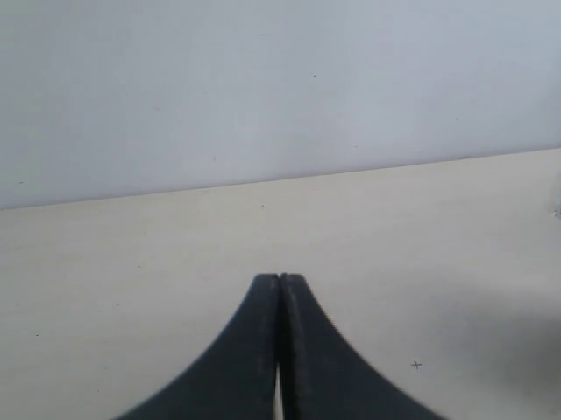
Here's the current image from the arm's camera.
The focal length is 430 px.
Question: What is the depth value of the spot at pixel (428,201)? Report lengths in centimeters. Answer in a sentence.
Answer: It's roughly 65.3 cm from the lens.

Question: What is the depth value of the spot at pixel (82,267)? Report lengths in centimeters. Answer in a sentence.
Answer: It's roughly 46.9 cm from the lens.

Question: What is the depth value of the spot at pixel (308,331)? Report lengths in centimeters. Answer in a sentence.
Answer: It's roughly 8.5 cm from the lens.

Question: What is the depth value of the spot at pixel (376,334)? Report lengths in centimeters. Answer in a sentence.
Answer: It's roughly 40.0 cm from the lens.

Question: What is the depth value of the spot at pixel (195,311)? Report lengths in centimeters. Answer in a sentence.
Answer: It's roughly 41.4 cm from the lens.

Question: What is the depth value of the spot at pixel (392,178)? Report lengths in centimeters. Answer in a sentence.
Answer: It's roughly 72.7 cm from the lens.

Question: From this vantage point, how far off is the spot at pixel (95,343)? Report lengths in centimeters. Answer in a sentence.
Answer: I'd say 37.3 cm.

